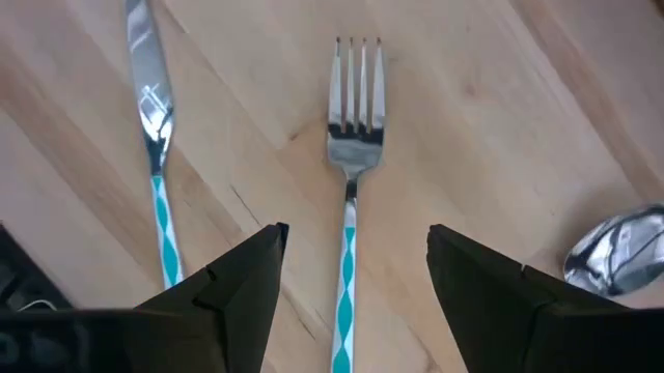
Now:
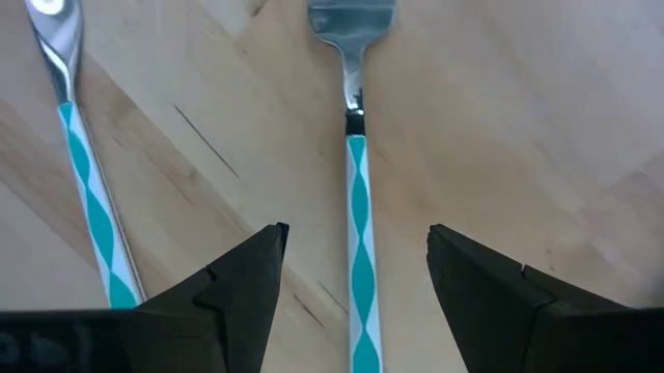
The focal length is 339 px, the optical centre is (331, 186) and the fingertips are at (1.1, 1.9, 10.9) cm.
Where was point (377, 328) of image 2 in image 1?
[351, 346]
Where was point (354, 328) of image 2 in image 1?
[336, 345]
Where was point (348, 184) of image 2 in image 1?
[342, 257]
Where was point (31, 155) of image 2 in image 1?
[123, 204]
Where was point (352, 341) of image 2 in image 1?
[334, 353]
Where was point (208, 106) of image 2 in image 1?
[253, 188]
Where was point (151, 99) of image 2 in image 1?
[214, 178]
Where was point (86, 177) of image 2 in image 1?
[165, 227]
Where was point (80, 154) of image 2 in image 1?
[163, 211]
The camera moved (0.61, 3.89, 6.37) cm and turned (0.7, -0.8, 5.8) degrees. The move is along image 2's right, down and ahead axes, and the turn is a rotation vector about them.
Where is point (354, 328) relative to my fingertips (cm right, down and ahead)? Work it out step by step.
Same point in image 1: (336, 345)
Lens distortion: small
Without the rotation = (336, 345) rotated by (-0.7, 0.8, -5.8) degrees = (357, 349)
Shift in y = 349 - 328 = 21 px
Pixels from centre = 349 - 186 = 163 px
Depth = (focal length * move down - pixels from centre * move ahead) / shift = (339 * 3.89 - 163 * 6.37) / 21 = (1318.71 - 1038.31) / 21 = 280.4 / 21 = 13.4 cm
Right of the camera = (x - centre x) * depth / focal length = (354 - 331) * 13.4 / 339 = 0.9 cm
Down from the camera = (y - centre y) * depth / focal length = (328 - 186) * 13.4 / 339 = 5.6 cm
From the fingertips = (right, down, depth) - fingertips = (0.9, 5.6, 13.4) - (1.1, 1.9, 10.9) = (-0.2, 3.7, 2.5) cm
Between the fingers? no
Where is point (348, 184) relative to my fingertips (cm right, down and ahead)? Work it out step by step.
Same point in image 1: (342, 257)
Lens distortion: small
Without the rotation = (342, 257) rotated by (-0.7, 0.8, -5.8) degrees = (354, 260)
Shift in y = 260 - 184 = 76 px
Pixels from centre = 260 - 186 = 74 px
Depth = (focal length * move down - pixels from centre * move ahead) / shift = (339 * 3.89 - 74 * 6.37) / 76 = (1318.71 - 471.38) / 76 = 847.33 / 76 = 11.1 cm
Right of the camera = (x - centre x) * depth / focal length = (348 - 331) * 11.1 / 339 = 0.6 cm
Down from the camera = (y - centre y) * depth / focal length = (184 - 186) * 11.1 / 339 = -0.1 cm
From the fingertips = (right, down, depth) - fingertips = (0.6, -0.1, 11.1) - (1.1, 1.9, 10.9) = (-0.5, -2.0, 0.2) cm
Between the fingers? maybe
